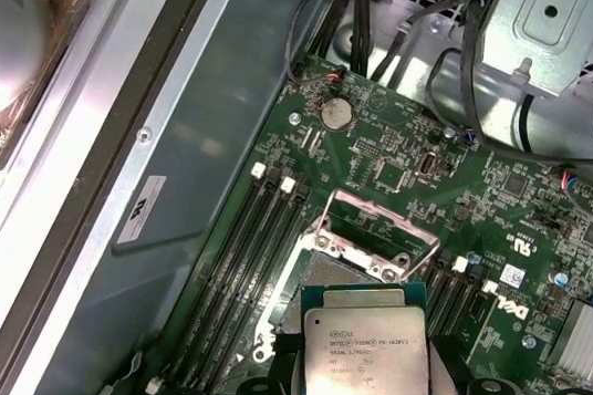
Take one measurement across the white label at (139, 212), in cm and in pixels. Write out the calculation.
Actual size: about 3.0 cm
Opposite edges: (126, 242), (157, 176)
Size in pixels = sqrt((157 - 126)^2 + (242 - 176)^2) = 73 px
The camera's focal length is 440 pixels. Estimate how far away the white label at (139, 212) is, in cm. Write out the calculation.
Distance from the camera = focal length * actual size / size in pixels = 440 * 3.0 / 73 = 18.1 cm
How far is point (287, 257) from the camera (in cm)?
28.1
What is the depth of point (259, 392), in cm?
10.7
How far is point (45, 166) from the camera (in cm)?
31.6
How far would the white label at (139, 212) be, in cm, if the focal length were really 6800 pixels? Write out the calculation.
Distance from the camera = focal length * actual size / size in pixels = 6800 * 3.0 / 73 = 279.5 cm
